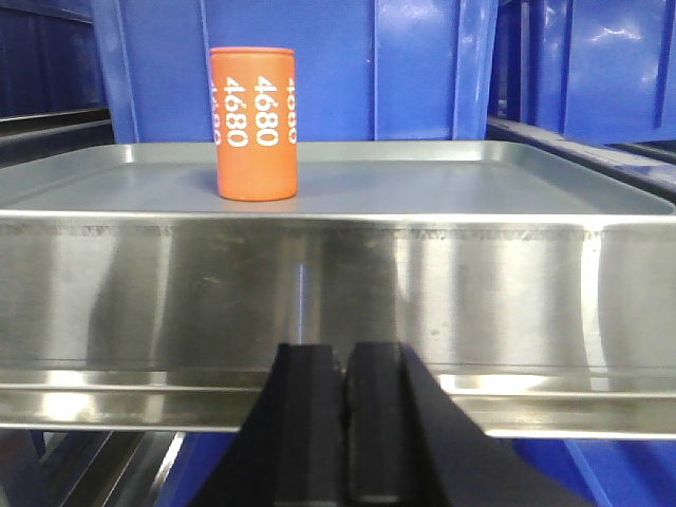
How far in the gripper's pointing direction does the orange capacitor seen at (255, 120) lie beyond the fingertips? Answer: 179 mm forward.
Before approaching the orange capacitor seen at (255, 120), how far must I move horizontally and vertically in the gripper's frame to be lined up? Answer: 42 mm left; 28 mm up.
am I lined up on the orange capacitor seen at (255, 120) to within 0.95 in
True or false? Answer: false
